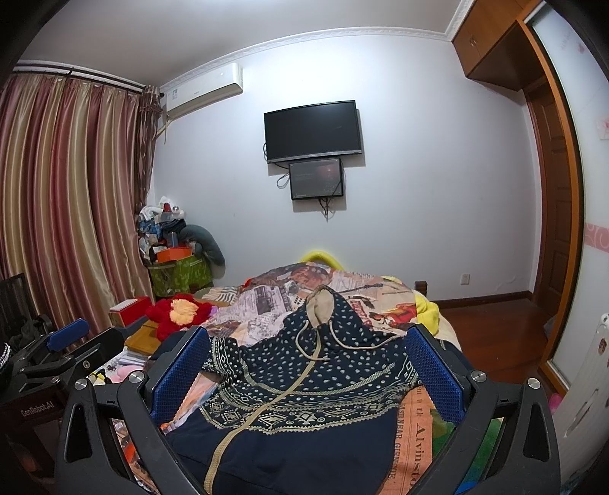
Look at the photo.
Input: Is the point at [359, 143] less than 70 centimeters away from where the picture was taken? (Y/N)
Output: N
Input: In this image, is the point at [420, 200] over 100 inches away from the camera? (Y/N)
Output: N
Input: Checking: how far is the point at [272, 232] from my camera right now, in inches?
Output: It's 76.2 inches away.
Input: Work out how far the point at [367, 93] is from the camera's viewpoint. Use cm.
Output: The camera is 150.1 centimeters from the point at [367, 93].
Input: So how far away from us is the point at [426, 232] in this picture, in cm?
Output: I'd say 168.2 centimeters.
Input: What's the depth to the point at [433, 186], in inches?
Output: Depth: 62.4 inches.
